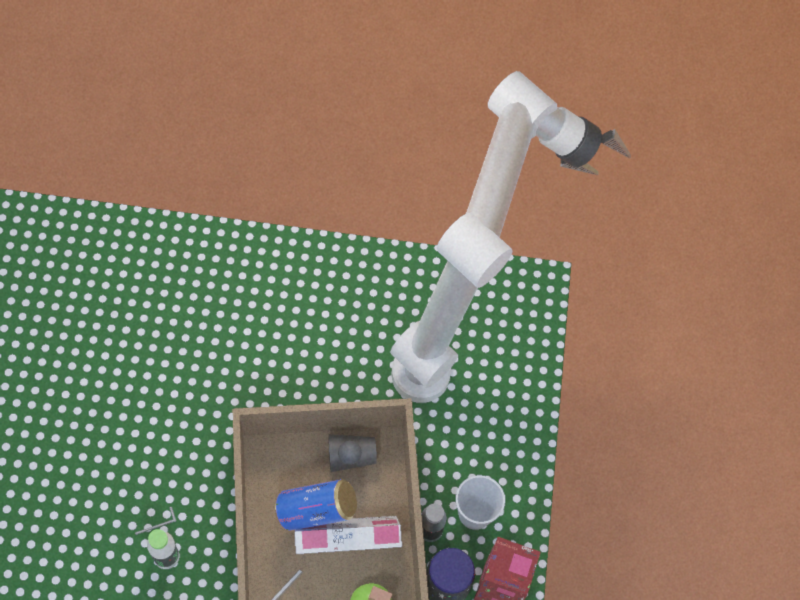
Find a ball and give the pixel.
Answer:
(349, 452)

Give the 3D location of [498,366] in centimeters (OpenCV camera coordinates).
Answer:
(17.7, 12.0, 250.5)

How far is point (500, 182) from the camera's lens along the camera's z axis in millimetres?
2189

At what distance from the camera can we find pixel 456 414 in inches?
97.08

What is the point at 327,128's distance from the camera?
136.59 inches

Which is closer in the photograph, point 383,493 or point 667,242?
point 383,493

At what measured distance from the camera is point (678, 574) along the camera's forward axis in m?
3.07

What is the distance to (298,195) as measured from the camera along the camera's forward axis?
3393mm

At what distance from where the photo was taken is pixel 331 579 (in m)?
2.34

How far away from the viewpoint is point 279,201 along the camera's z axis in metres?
3.38

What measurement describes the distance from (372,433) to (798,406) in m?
1.26

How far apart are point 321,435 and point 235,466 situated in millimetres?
203

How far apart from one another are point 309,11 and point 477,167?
61.7 cm

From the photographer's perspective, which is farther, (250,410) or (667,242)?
(667,242)

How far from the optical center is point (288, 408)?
7.645 ft

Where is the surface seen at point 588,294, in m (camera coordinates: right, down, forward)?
(0.450, -0.013, 3.325)

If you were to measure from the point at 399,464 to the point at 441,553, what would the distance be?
227mm

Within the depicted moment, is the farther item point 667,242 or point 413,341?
point 667,242
